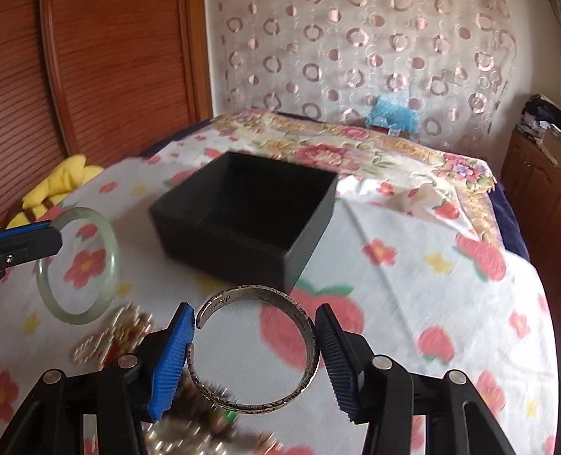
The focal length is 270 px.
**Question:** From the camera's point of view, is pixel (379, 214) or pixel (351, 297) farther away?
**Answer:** pixel (379, 214)

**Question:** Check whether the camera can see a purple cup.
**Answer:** no

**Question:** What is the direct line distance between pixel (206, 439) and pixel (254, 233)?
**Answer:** 18.5 cm

